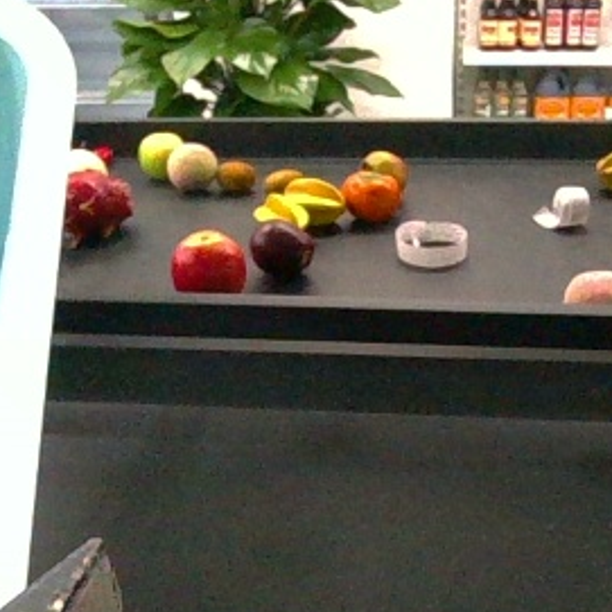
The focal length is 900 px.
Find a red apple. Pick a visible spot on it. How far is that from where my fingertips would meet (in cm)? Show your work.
Where the fingertips would meet: at (462, 562), depth ≈ 10.0 cm
Red apple: at (206, 260), depth ≈ 109.5 cm
Ahead = object depth − fingertip depth = 109.5 − 10.0 = 99.5 cm
Right of the fingertips ≈ -23.4 cm
Down from the fingertips ≈ -14.4 cm
Straight-line distance = √(ahead² + right² + down²) = √(99.5² + (-23.4)² + (-14.4)²) = 103.2 cm
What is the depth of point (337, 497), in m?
0.805
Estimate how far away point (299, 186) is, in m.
1.322
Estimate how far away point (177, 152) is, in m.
1.446
